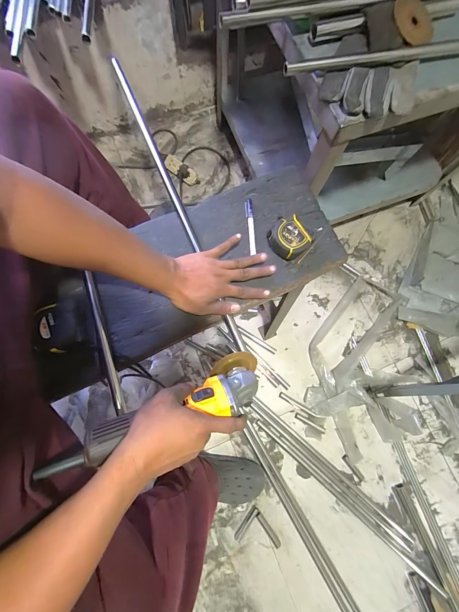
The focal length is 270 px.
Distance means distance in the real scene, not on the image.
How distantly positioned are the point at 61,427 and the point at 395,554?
97.0 centimetres

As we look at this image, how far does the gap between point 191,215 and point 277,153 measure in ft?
1.666

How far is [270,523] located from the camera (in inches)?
31.20

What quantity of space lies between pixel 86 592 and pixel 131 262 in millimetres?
382

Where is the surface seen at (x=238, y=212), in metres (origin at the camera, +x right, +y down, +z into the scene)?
(0.019, -0.193, 0.561)

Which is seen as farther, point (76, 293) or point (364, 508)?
point (364, 508)

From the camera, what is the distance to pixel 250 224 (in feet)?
1.833

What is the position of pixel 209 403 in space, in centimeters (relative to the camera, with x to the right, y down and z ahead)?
(-3.0, 14.5, 40.4)

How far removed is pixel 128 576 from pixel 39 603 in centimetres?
11.9

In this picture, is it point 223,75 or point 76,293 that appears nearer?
point 76,293

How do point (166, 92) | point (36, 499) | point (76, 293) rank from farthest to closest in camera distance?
point (166, 92)
point (76, 293)
point (36, 499)

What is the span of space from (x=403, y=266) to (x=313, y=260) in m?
0.607

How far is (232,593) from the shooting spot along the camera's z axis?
0.752 meters

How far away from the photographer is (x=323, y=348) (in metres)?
0.912

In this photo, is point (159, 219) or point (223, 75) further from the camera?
point (223, 75)

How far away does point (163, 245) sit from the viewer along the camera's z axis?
1.772 feet

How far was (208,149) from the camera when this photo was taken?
1058 mm

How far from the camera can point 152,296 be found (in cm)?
52.4

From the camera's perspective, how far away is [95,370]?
49.9 centimetres

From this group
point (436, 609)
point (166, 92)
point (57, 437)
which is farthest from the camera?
point (166, 92)

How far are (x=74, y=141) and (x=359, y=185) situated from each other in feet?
2.596

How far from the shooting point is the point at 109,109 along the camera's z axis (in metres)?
0.965

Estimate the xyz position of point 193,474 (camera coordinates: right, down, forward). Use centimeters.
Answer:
(-9.0, 42.3, 68.2)
